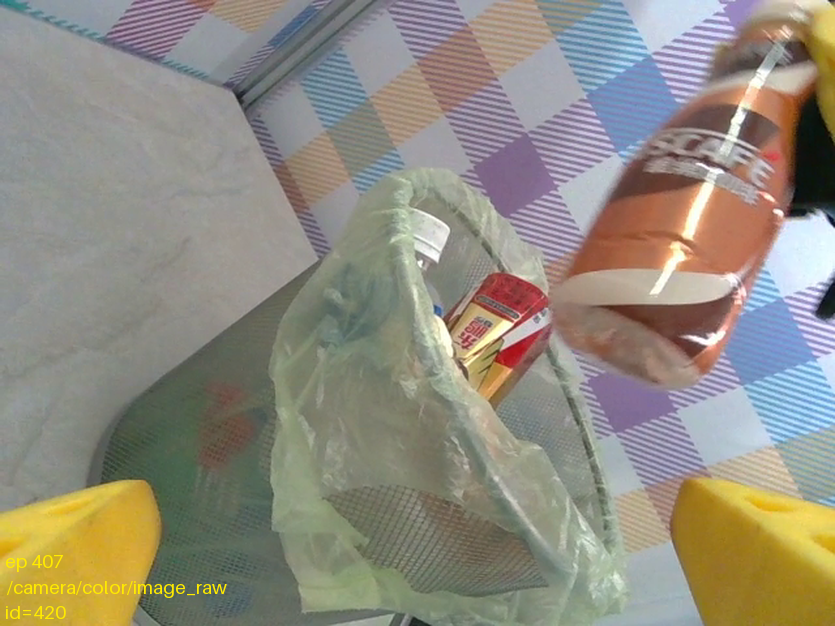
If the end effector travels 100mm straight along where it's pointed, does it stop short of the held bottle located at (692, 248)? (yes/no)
No.
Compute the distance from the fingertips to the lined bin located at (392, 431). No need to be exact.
123mm.
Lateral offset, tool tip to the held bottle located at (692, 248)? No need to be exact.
Right by 87mm.
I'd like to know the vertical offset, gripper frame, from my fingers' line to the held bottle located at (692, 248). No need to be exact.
Up by 22mm.
